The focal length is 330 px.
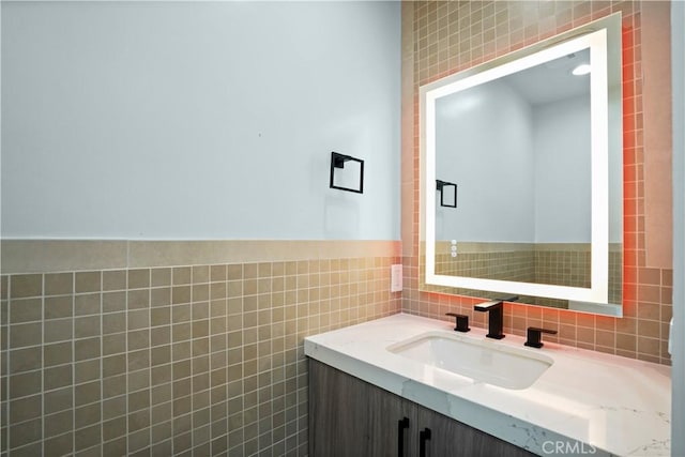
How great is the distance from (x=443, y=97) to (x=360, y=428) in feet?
4.57

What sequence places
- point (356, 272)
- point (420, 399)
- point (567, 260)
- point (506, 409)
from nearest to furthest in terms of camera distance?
point (506, 409) → point (420, 399) → point (567, 260) → point (356, 272)

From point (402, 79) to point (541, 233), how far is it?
3.29 feet

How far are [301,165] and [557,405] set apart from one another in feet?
3.47

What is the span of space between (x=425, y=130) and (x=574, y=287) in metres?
0.90

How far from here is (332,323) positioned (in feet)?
4.47

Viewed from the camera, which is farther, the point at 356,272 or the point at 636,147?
the point at 356,272

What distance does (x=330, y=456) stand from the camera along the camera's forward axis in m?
1.17

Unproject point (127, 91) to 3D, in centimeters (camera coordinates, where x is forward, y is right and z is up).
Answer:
(91, -59, 38)

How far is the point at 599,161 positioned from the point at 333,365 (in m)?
1.13

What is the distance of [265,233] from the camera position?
3.89 ft

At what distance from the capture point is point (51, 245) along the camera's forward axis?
0.79 meters

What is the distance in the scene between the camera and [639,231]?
1028 mm

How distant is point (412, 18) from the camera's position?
1662 mm

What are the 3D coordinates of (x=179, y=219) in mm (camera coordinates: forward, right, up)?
(992, -489, 26)

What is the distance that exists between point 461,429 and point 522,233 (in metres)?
0.80

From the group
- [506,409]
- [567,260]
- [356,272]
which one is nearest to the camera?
[506,409]

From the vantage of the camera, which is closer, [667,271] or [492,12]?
[667,271]

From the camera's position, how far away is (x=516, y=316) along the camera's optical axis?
131 cm

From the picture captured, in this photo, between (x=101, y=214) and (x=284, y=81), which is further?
(x=284, y=81)

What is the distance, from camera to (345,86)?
145cm

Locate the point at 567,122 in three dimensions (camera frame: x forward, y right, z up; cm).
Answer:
(117, 80, 37)

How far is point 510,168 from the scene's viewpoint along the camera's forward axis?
1.35 meters
